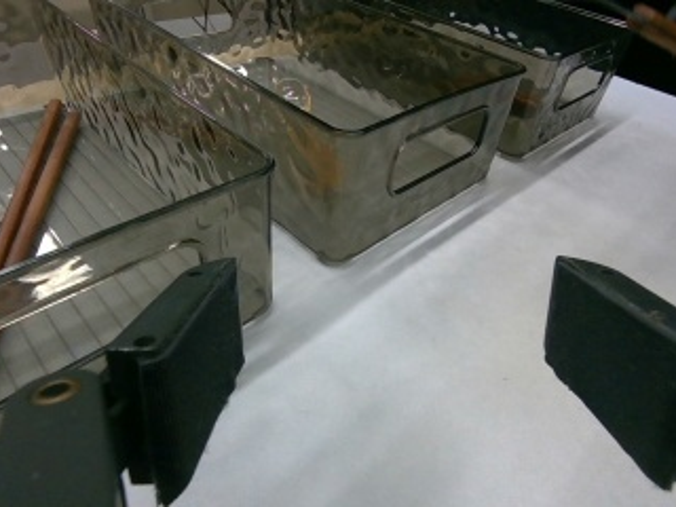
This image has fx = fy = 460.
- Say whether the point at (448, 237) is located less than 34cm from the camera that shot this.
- yes
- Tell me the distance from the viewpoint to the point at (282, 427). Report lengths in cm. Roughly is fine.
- 17cm
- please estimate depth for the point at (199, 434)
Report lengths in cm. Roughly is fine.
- 8cm
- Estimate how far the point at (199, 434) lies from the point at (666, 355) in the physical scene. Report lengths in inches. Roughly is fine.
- 3in
